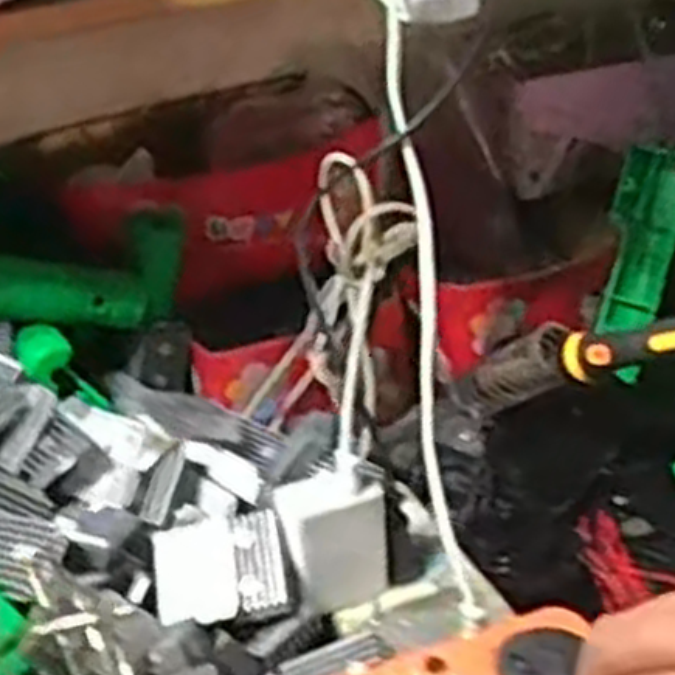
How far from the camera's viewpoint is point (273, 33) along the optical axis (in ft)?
2.806

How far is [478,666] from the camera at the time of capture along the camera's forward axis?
19.13 inches

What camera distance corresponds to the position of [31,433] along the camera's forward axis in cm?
57.5

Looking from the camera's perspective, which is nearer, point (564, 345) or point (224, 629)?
point (224, 629)

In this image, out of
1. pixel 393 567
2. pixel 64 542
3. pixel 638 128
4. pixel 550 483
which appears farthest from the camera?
pixel 638 128

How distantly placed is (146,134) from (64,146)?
2.23 inches

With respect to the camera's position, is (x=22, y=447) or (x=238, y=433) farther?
(x=238, y=433)

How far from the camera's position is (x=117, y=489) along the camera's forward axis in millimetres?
588

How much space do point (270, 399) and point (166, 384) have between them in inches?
2.54

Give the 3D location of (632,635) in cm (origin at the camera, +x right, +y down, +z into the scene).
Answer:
(8.6, 8.7, 35.7)

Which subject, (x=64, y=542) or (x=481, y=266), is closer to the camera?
(x=64, y=542)

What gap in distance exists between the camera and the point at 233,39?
34.01 inches

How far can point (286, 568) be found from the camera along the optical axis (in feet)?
1.840

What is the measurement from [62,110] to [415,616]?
497 millimetres

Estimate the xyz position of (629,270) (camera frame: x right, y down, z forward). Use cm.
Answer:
(18.5, -4.2, 76.0)

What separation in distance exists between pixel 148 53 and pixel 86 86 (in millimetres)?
51

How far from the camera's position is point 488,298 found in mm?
738

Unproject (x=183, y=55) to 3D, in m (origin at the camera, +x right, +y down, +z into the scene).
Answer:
(-0.113, -0.207, 0.877)

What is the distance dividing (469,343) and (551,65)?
0.234 metres

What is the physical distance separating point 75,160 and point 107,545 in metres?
0.339

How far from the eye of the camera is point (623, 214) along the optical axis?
2.543 ft

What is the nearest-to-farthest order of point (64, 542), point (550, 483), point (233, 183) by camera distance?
point (64, 542)
point (550, 483)
point (233, 183)

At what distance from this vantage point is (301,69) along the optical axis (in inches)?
34.72
